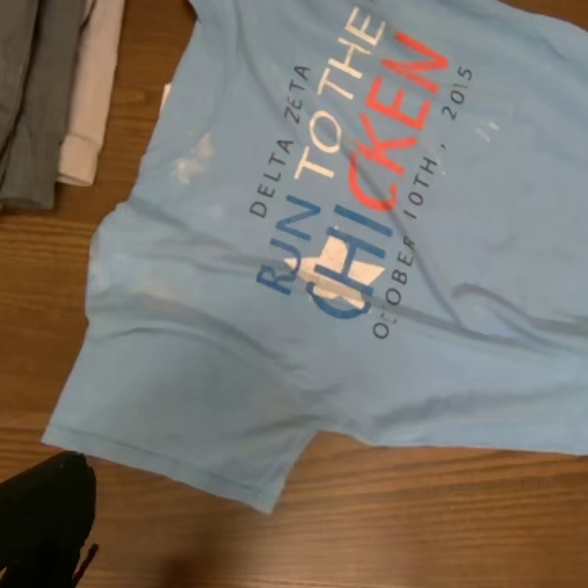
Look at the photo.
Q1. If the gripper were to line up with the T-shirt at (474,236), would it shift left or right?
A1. right

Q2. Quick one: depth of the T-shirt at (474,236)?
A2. approx. 48.3 cm

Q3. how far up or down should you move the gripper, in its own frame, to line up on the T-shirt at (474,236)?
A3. down: 9.2 cm

